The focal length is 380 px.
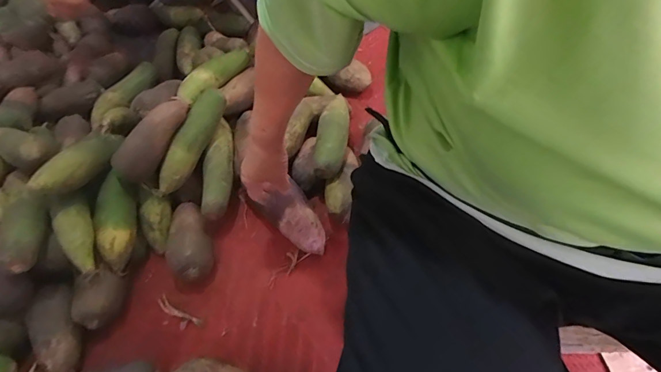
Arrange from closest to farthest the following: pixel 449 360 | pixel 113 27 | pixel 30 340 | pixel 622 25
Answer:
pixel 622 25 → pixel 449 360 → pixel 30 340 → pixel 113 27

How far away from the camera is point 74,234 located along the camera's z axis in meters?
0.587

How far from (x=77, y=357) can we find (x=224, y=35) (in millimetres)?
760

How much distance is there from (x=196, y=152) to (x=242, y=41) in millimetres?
389

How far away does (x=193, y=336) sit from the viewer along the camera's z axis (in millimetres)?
607

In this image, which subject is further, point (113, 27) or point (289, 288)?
point (113, 27)

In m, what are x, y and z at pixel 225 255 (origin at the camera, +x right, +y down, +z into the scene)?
(-0.190, 0.126, 0.688)

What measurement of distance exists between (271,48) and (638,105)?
323 mm

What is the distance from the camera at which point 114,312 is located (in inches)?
24.08

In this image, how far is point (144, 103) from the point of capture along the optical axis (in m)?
0.683

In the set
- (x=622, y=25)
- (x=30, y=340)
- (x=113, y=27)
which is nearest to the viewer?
(x=622, y=25)

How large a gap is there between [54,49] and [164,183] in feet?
2.242

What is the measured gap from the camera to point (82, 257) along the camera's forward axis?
58.1 cm

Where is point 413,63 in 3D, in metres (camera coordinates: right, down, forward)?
(0.057, -0.085, 0.264)

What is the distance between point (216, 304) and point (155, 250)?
0.520 ft

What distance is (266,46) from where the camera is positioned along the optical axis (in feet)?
1.280

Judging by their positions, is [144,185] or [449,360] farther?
[144,185]

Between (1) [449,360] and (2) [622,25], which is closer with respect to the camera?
(2) [622,25]

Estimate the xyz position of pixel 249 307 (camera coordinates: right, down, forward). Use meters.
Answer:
(-0.135, 0.201, 0.628)

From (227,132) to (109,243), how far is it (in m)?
0.287

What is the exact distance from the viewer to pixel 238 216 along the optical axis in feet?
2.399

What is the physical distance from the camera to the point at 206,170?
68.6 centimetres

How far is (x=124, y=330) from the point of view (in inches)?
24.60
